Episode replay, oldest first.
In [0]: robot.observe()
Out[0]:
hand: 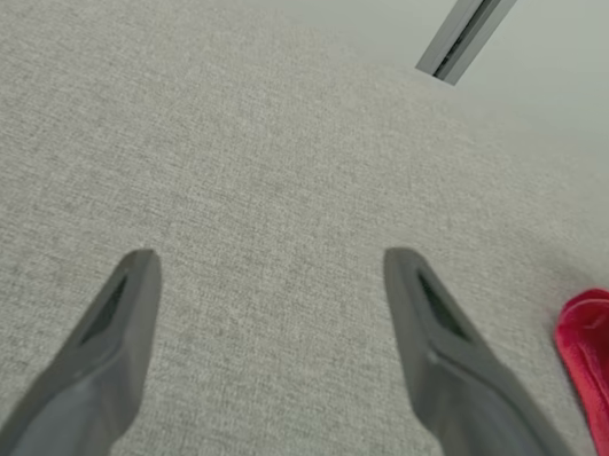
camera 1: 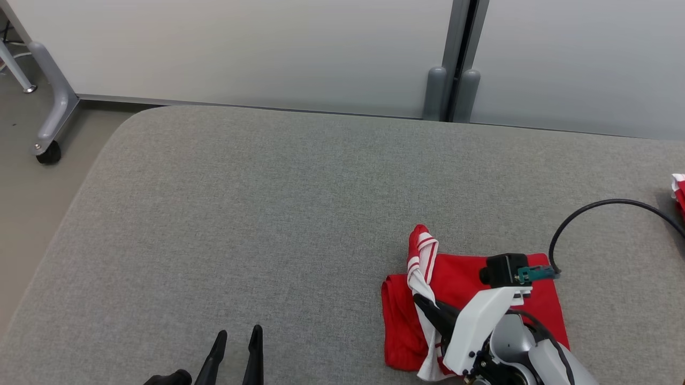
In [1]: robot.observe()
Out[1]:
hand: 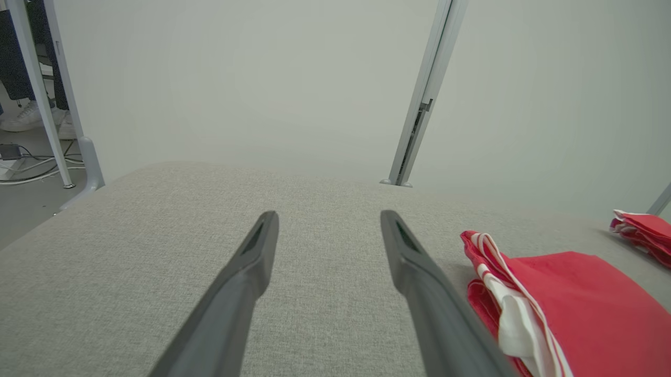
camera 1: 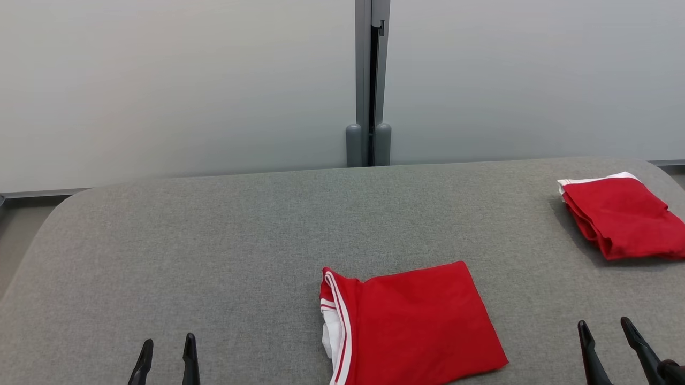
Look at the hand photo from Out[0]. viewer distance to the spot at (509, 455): 6.5 cm
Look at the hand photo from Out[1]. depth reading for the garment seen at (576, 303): 22.8 cm
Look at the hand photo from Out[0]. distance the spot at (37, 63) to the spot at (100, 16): 6.4 cm
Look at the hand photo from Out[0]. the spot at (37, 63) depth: 23.1 cm
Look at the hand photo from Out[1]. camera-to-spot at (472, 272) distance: 28.6 cm
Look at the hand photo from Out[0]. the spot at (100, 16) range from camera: 28.1 cm
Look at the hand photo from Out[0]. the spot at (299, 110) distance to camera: 29.5 cm
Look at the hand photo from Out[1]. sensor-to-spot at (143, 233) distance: 27.3 cm
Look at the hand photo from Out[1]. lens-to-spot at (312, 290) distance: 23.6 cm
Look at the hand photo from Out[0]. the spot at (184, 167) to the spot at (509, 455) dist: 17.9 cm
